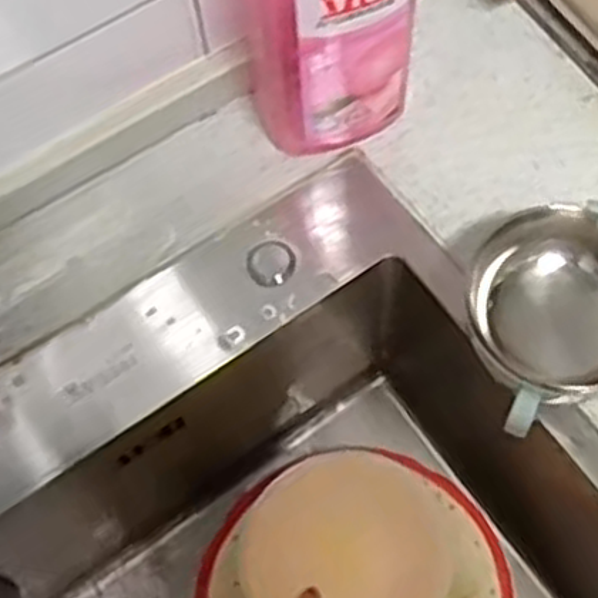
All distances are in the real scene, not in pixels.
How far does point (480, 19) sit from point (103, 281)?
31.5 cm

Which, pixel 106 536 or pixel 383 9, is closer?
pixel 383 9

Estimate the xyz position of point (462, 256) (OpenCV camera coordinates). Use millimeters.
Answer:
(101, -26, 588)

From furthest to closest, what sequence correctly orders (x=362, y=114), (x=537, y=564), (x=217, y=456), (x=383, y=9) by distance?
1. (x=217, y=456)
2. (x=537, y=564)
3. (x=362, y=114)
4. (x=383, y=9)

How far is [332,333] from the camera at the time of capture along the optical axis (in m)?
0.759

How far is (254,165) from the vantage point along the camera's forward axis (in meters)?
0.625

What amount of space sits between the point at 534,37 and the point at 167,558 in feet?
1.484

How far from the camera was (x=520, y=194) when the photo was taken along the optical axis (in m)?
0.602

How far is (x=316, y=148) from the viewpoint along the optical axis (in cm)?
62.3

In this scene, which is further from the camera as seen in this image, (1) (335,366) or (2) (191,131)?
(1) (335,366)

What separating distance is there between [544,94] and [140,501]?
421mm

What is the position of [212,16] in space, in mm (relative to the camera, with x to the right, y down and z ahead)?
(-53, -175, 592)

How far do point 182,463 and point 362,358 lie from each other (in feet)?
0.521

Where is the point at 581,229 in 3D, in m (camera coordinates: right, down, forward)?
(0.158, -0.038, 0.525)

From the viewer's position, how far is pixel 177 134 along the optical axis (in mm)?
634

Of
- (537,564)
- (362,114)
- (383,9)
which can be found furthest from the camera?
(537,564)

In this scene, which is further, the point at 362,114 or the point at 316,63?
the point at 362,114

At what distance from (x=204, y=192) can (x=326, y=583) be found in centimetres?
25.2

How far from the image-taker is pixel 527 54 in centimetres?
64.9

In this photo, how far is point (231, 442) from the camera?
0.760 metres

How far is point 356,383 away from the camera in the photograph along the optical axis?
0.762 m

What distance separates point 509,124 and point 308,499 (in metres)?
0.275

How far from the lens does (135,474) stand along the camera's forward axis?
0.746 metres
